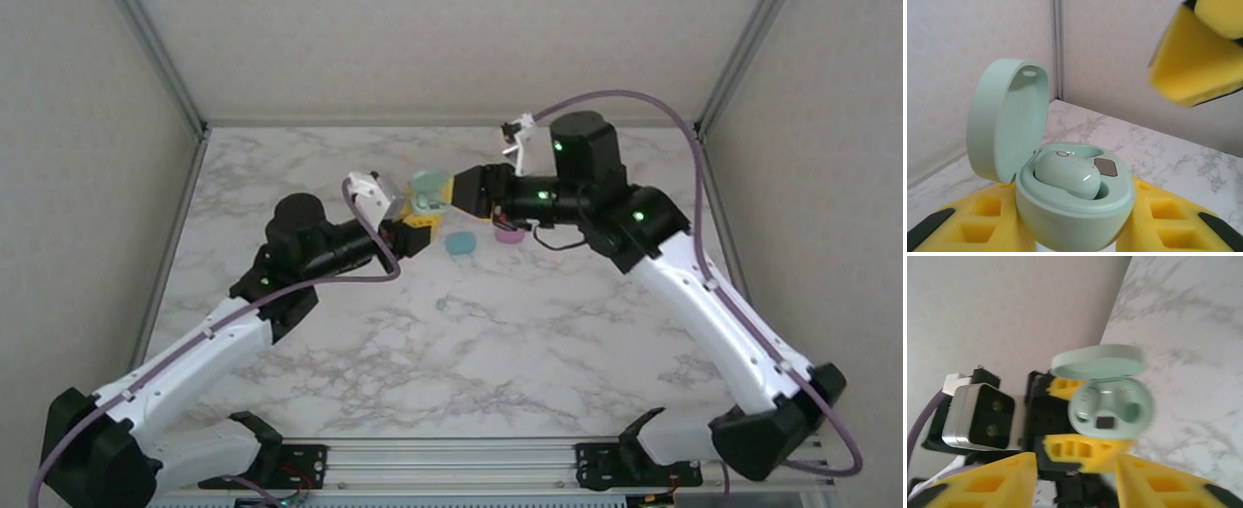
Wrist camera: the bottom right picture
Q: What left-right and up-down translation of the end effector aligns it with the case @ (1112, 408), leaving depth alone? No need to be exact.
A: 23 mm right, 1 mm up
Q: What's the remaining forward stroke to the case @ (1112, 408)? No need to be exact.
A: ~44 mm
